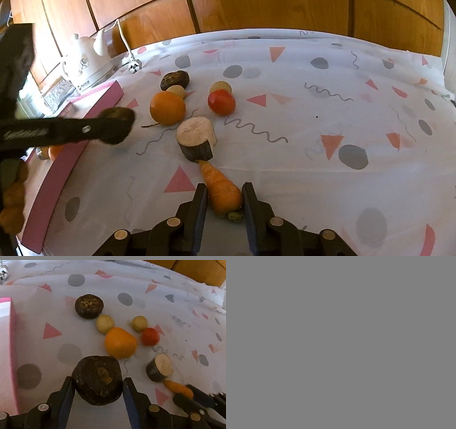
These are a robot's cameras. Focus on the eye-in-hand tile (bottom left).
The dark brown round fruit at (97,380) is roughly 4.1 cm across.
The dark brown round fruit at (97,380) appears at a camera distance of 10.7 cm.
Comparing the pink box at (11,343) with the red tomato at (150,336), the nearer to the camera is the pink box.
